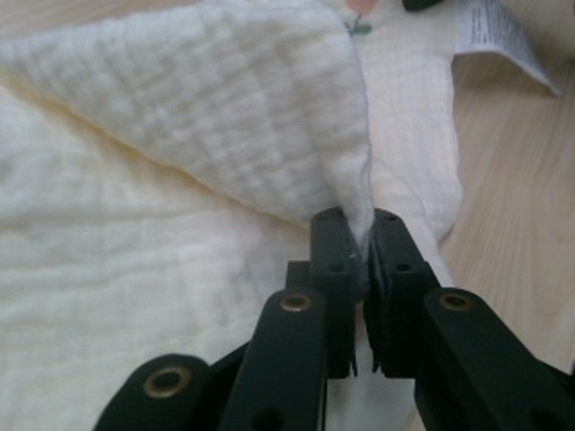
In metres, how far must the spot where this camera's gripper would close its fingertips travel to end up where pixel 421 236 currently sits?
0.023

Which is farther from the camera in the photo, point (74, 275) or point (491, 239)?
point (491, 239)

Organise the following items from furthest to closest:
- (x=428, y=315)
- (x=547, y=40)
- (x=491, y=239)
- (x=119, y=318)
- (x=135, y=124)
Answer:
1. (x=547, y=40)
2. (x=491, y=239)
3. (x=135, y=124)
4. (x=119, y=318)
5. (x=428, y=315)

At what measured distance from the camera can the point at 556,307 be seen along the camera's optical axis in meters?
0.130

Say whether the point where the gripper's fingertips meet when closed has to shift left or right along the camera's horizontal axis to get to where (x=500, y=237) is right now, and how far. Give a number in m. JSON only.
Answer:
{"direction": "right", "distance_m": 0.063}

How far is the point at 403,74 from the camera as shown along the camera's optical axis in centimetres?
18.1

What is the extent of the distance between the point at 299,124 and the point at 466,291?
0.059 m

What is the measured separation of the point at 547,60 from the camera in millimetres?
223

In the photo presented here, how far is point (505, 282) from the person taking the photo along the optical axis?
0.132 m

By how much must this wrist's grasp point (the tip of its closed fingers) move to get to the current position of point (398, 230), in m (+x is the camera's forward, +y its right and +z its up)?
(-0.021, 0.008, 0.003)

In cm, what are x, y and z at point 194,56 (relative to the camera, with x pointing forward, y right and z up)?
(10.3, -2.4, 4.1)

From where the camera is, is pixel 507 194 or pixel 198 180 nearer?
pixel 198 180

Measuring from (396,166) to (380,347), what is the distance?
0.283 feet

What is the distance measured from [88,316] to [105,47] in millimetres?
70

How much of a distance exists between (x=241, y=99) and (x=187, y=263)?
0.045m

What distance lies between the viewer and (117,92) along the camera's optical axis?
10.9cm

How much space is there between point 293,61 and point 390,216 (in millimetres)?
46

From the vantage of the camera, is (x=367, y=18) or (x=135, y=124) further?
(x=367, y=18)

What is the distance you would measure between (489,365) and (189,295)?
0.068 metres

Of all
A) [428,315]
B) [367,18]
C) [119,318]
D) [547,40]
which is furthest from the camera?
[547,40]

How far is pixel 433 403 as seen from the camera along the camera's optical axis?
0.069 m

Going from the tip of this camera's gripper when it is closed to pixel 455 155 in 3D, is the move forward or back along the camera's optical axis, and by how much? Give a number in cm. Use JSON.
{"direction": "forward", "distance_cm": 4.5}

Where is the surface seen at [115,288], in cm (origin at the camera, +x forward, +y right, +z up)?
(9.5, -4.0, -1.7)

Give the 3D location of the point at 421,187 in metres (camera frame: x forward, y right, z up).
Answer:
(0.140, 0.049, 0.010)

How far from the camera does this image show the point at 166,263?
100mm

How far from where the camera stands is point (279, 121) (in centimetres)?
10.5

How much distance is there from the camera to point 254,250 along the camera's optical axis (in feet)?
0.350
